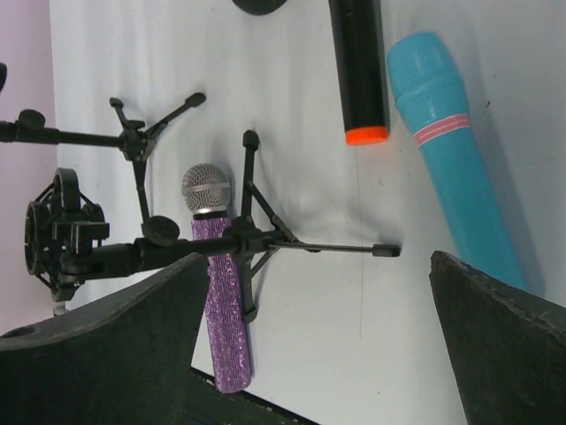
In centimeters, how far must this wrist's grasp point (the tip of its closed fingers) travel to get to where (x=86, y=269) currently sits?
14.8

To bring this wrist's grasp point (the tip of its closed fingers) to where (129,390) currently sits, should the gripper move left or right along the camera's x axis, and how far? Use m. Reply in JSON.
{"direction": "left", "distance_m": 0.050}

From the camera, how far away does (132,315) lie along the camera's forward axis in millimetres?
92

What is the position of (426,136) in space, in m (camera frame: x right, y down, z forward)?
(0.093, -0.049, 0.237)

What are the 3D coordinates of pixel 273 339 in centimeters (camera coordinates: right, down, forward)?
(-0.9, 13.2, 39.6)

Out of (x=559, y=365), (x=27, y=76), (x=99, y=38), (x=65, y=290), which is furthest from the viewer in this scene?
(x=27, y=76)

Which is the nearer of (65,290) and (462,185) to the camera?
(462,185)

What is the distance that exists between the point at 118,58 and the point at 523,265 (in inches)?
23.33

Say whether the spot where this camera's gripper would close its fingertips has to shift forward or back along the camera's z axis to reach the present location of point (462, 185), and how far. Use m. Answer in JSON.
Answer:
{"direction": "forward", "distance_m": 0.081}

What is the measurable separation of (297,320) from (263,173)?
0.493ft

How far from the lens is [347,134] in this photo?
0.947 feet

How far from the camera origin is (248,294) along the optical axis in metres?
0.41

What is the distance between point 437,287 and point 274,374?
304 millimetres

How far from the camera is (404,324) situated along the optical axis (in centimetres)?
29.4

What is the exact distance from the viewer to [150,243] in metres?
0.24

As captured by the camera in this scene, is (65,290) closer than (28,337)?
No

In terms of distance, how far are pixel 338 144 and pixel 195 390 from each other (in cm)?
36.8

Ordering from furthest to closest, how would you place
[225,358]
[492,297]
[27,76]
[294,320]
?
1. [27,76]
2. [225,358]
3. [294,320]
4. [492,297]

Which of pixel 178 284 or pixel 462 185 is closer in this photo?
pixel 178 284

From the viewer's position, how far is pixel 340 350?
0.34 m

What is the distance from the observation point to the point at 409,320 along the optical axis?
0.955 feet

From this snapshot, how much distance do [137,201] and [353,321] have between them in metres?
0.38

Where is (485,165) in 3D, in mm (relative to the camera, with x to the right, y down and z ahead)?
(138, -32, 247)

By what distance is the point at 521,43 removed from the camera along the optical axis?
22.8 centimetres

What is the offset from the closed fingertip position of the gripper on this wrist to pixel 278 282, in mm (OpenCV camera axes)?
(-18, 53, 239)

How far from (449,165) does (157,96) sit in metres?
0.41

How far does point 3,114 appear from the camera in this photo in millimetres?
756
